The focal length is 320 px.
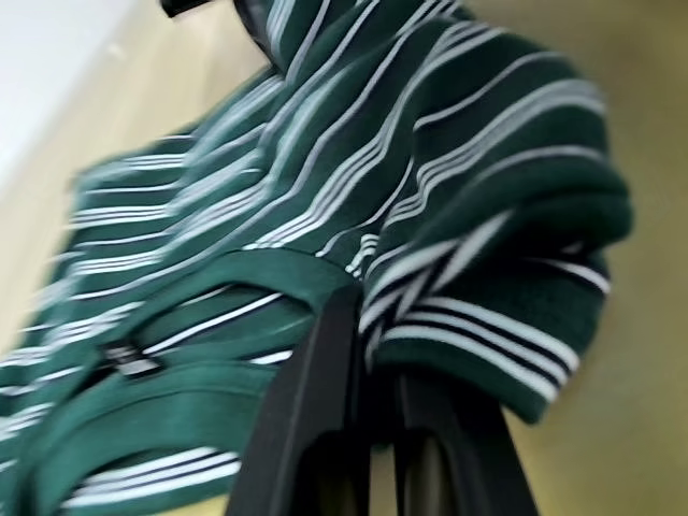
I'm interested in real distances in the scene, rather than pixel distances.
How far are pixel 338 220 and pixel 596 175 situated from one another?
93mm

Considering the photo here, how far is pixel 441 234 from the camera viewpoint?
0.08 meters

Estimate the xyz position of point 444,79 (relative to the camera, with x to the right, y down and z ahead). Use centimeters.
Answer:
(3.3, -6.9, 11.4)

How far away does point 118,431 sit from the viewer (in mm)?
138

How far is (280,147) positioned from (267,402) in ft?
0.50

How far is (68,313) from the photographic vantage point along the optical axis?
0.21 meters

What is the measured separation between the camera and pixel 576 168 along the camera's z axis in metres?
0.07

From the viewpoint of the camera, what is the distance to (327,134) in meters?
0.15

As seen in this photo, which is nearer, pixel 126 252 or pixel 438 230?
pixel 438 230

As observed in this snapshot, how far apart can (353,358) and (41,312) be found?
26.9 cm

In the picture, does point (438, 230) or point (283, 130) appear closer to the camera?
point (438, 230)

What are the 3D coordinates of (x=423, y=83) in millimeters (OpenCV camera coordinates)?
(26, -71, 120)

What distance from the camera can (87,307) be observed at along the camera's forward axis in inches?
7.94

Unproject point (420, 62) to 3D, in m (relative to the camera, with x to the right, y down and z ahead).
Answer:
(0.028, -0.085, 0.130)

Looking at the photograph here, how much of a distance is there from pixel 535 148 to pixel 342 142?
0.295 ft

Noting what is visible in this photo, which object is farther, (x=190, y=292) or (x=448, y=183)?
(x=190, y=292)

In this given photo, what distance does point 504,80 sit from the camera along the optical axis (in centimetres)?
10.0

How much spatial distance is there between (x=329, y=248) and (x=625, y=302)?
0.10 metres

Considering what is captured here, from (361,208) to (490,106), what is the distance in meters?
0.06

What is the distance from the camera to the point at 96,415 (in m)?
0.15

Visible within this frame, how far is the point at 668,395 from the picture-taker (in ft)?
0.27

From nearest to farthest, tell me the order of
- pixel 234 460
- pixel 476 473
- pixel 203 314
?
pixel 476 473, pixel 234 460, pixel 203 314

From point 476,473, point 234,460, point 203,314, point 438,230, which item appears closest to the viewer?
point 476,473
